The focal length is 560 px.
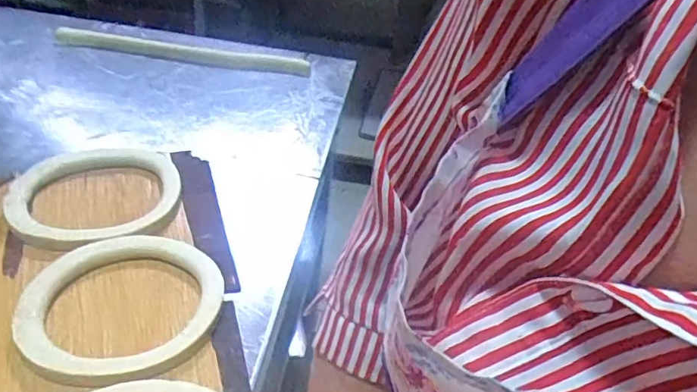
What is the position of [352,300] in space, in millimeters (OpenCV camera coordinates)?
(3, 66, 357)

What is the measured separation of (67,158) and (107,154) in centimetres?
5.0

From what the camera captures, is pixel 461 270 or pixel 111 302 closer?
pixel 461 270

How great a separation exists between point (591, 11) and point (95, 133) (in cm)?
80.5

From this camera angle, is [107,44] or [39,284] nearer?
[39,284]

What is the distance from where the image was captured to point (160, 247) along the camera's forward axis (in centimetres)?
62.5

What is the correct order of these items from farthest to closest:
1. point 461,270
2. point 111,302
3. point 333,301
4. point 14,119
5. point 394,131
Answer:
1. point 14,119
2. point 111,302
3. point 333,301
4. point 394,131
5. point 461,270

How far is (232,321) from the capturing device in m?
0.563

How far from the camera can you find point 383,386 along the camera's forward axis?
358 millimetres

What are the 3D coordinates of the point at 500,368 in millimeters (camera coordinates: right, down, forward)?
(52, 59, 194)

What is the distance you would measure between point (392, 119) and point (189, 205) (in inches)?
17.10

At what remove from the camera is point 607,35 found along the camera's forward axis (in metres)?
0.182

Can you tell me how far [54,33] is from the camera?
103.0cm

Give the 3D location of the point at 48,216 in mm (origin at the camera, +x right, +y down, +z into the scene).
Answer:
(-368, 25, 685)

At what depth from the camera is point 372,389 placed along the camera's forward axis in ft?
1.174

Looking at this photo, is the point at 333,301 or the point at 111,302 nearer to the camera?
the point at 333,301

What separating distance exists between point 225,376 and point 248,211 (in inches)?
20.52

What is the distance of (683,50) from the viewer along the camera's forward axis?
153mm

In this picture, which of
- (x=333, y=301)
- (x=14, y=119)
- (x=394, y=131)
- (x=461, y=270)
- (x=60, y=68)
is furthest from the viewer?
(x=60, y=68)

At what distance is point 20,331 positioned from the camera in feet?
1.701

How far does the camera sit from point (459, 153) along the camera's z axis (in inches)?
8.61

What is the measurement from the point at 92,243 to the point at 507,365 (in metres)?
0.541

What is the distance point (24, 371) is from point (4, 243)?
192mm
